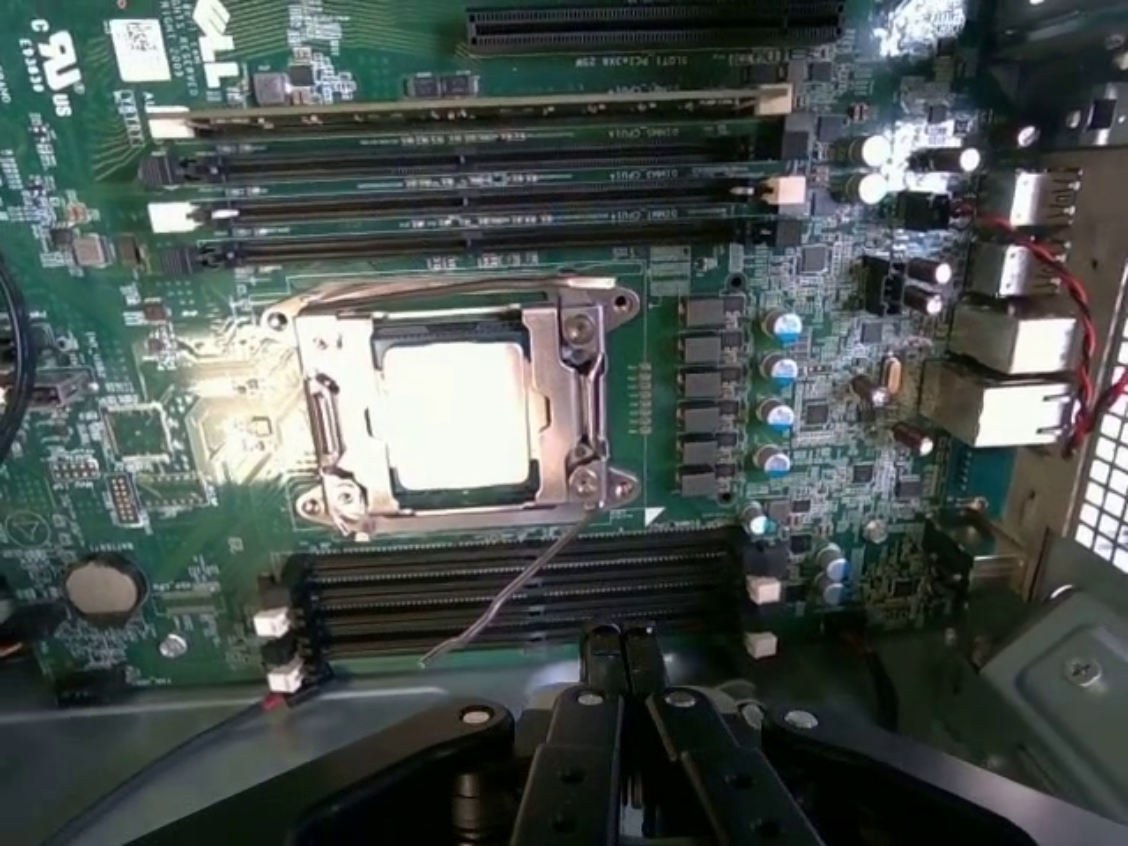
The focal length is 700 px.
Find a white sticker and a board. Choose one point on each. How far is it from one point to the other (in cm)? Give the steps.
White sticker: at (138, 43), depth ≈ 16.3 cm
Board: at (173, 467), depth ≈ 20.1 cm
Gap across the image ≈ 10.4 cm
Depth gap = 20.1 − 16.3 = 3.8 cm
Straight-line distance = √(gap across the image² + depth gap²) = √(10.4² + 3.8²) = 11.1 cm
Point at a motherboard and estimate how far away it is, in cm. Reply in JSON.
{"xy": [409, 291], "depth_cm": 18.5}
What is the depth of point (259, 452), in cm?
20.0
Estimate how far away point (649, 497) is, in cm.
21.3
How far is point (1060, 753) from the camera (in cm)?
15.7
